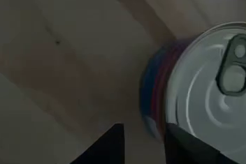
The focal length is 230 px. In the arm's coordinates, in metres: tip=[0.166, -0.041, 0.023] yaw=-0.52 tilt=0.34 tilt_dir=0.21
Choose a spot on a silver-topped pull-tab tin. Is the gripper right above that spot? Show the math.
Silver-topped pull-tab tin: pixel (233, 90)
Going straight down, the gripper lands at: (125, 113)
Gap right in the image ≈ 0.047 m
Gap up in the image ≈ 0.018 m
Image right, in the arm's axes = (cos(yaw), sin(yaw)) = (cos(-0.52), sin(-0.52)) = (0.868, -0.497)
Image up, in the arm's axes = (-sin(yaw), cos(yaw)) = (0.497, 0.868)
Move = gap right × image right + gap up × image up = 0.047 × (0.868, -0.497) + 0.018 × (0.497, 0.868) = (0.050, -0.008) m
Target = tip + move = (0.166, -0.041) + (0.050, -0.008) = (0.216, -0.049) m
Distance to move = √(0.050² + (-0.008)²) = 0.051 m
Lined up (within 0.02 m)? 0.051 ≥ 0.02, so no
